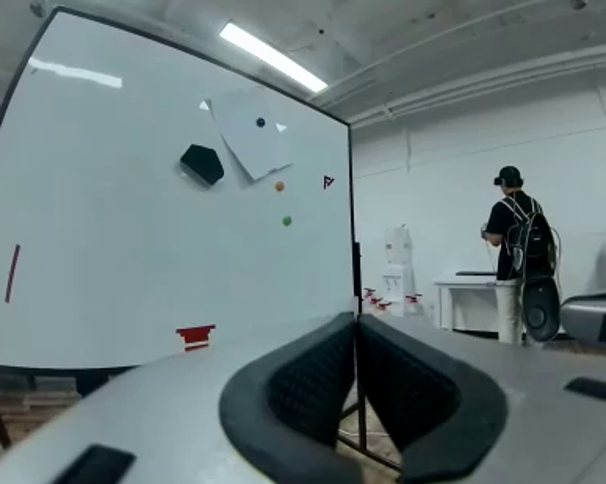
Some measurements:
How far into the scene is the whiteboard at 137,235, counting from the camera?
About 0.56 m

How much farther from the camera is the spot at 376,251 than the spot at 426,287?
About 0.52 m

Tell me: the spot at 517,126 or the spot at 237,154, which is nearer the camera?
The spot at 237,154

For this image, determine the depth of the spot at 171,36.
About 2.23 m

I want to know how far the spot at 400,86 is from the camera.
About 2.64 m

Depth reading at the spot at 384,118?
About 2.72 m

